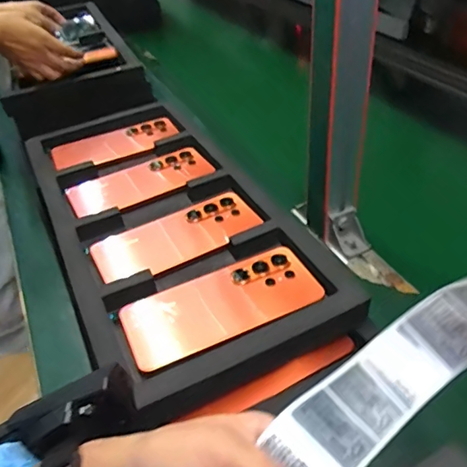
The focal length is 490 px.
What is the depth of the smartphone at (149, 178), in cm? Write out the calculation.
Edge pixels: (71, 206), (207, 160)
Real size across the line of sight ~ 17.5 cm
Size in pixels = sqrt((207 - 71)**2 + (206 - 160)**2) = 144 px
Distance = focal length * real size / size in pixels = 490 * 17.5 / 144 = 59.5 cm
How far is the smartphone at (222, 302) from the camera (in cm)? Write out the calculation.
Edge pixels: (128, 343), (307, 268)
Real size across the line of sight ~ 17.0 cm
Size in pixels = sqrt((307 - 128)**2 + (343 - 268)**2) = 194 px
Distance = focal length * real size / size in pixels = 490 * 17.0 / 194 = 42.9 cm
